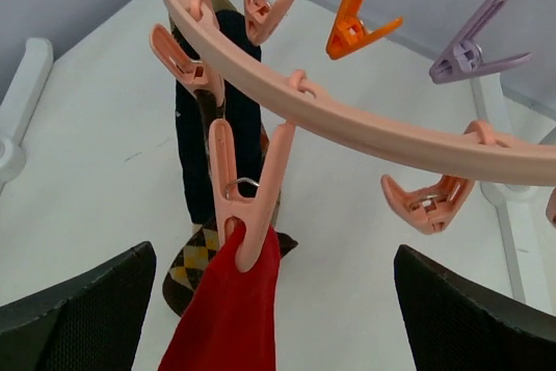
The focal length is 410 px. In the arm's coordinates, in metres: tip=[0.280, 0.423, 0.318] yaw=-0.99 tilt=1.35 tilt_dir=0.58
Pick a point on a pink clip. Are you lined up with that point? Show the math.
Pink clip: pixel (263, 17)
Spot straight below the gripper: (271, 353)
Gap right in the image ≈ -0.008 m
Gap up in the image ≈ 0.145 m
Image right, in the arm's axes = (cos(yaw), sin(yaw)) = (cos(-0.99), sin(-0.99)) = (0.549, -0.836)
Image up, in the arm's axes = (-sin(yaw), cos(yaw)) = (0.836, 0.549)
Move = gap right * image right + gap up * image up = -0.008 * (0.549, -0.836) + 0.145 * (0.836, 0.549) = (0.117, 0.086) m
Target = tip + move = (0.280, 0.423) + (0.117, 0.086) = (0.397, 0.509) m
Distance to move = sqrt(0.117^2 + 0.086^2) = 0.145 m
Lined up (within 0.02 m)? 0.145 >= 0.02, so no
